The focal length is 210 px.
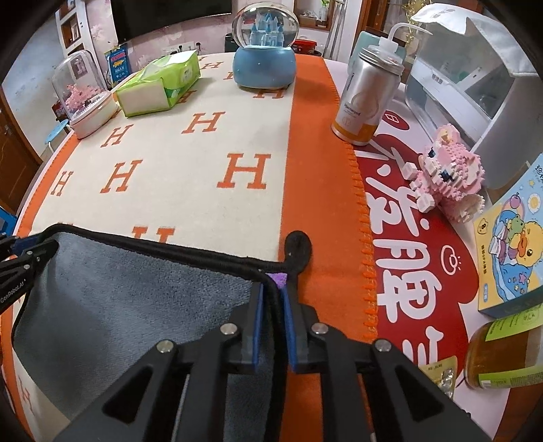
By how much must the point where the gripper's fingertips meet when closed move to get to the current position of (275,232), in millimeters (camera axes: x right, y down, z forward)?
(1, -37, 31)

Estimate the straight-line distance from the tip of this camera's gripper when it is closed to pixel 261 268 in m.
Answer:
0.017

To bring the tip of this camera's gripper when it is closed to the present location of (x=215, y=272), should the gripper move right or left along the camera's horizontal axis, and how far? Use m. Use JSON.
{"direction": "left", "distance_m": 0.039}

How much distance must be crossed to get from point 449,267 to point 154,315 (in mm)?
266

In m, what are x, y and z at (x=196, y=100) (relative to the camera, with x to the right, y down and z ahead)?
(-0.117, -0.205, 0.255)

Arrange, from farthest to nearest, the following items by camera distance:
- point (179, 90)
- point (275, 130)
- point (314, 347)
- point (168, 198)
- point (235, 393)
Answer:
point (179, 90) > point (275, 130) > point (168, 198) > point (235, 393) > point (314, 347)

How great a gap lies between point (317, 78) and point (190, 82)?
23.3 cm

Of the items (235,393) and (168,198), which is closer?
(235,393)

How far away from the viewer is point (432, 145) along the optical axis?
15.4 cm

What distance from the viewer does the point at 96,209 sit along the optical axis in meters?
0.164

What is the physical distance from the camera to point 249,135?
8.36 inches

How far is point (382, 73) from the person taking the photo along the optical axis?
5.25 inches

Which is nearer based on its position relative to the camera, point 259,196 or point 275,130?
point 259,196

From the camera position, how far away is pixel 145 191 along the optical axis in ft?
0.575

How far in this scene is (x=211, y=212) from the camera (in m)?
0.167

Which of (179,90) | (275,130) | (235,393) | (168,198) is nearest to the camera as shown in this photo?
(235,393)

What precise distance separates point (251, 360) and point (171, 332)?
7.8cm

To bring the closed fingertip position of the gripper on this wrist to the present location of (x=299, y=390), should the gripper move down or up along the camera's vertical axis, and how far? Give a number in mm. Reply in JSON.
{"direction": "down", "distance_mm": 68}

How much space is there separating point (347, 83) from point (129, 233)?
0.267 meters

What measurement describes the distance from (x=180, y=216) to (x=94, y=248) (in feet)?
0.303

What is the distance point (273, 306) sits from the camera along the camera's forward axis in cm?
11.7

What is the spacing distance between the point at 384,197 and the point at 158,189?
22.2 cm

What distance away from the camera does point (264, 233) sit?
16.0 centimetres

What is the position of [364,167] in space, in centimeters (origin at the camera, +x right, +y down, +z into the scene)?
(9.9, -7.1, 20.0)

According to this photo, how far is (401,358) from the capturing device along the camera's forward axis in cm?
5.5

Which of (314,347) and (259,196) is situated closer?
(314,347)

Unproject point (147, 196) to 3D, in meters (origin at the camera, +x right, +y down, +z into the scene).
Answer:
(-0.120, -0.036, 0.172)
